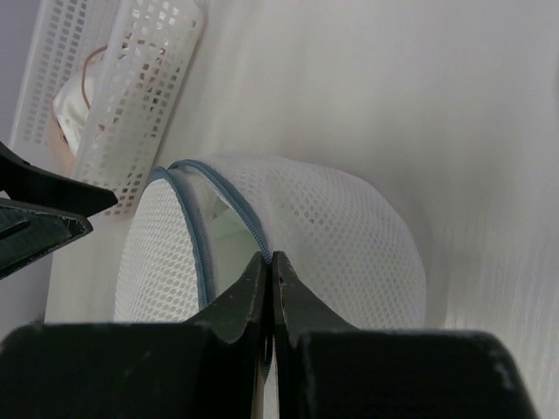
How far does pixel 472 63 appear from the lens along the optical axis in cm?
21.2

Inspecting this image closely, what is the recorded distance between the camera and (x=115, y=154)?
1.241 ft

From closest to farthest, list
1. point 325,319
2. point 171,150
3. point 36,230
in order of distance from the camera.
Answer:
1. point 325,319
2. point 36,230
3. point 171,150

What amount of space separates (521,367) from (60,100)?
1.527 ft

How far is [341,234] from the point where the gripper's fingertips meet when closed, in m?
0.04

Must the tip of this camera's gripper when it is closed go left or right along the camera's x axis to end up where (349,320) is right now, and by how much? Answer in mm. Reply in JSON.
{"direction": "right", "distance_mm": 35}

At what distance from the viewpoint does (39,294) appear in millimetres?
712

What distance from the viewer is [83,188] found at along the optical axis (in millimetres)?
306

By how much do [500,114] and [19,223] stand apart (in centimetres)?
30.7

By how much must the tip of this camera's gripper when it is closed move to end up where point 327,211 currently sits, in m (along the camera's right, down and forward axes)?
(0.026, -0.020, 0.010)

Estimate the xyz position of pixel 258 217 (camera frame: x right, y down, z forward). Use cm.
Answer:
(-0.8, 0.2, 14.1)

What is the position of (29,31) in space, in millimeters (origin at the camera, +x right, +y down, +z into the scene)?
(-476, -344, 644)

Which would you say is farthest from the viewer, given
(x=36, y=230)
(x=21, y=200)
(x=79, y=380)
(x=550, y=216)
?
(x=21, y=200)

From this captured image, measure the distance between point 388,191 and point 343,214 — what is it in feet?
0.30

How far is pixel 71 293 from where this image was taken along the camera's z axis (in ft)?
1.92

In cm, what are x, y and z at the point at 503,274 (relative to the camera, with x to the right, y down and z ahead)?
(12.8, 3.6, 19.3)

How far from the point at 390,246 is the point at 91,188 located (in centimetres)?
26.7

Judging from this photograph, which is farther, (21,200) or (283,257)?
(21,200)

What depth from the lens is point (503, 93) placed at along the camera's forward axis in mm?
201

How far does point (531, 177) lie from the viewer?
0.19 m

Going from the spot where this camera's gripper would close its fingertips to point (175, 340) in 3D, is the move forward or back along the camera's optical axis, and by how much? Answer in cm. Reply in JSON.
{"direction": "back", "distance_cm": 11.6}

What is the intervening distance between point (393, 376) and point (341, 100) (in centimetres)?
26.5

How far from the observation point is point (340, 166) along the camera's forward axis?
267 millimetres

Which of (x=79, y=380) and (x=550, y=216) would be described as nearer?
(x=79, y=380)

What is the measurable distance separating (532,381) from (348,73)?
233 millimetres

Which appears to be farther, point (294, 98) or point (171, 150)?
point (171, 150)

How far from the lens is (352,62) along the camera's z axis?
26.8 cm
